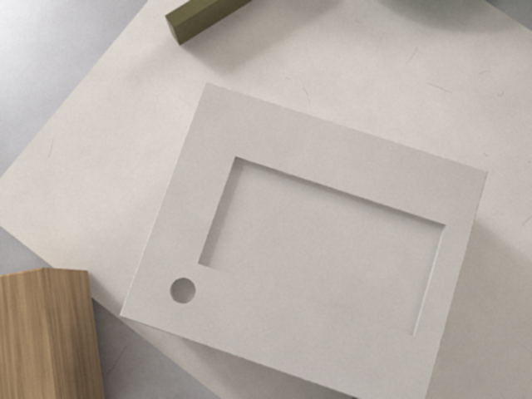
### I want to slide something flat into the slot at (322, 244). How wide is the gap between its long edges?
5.3 centimeters.

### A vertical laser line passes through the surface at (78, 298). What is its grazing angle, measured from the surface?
0°.

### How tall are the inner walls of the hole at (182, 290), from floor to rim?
0.5 centimeters.

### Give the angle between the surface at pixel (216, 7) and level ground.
89°.

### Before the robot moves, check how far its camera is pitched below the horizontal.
81°.

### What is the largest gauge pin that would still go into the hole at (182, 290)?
1.2 centimeters.

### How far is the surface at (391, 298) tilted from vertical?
90°.

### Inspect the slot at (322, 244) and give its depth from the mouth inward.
0.3 centimeters.

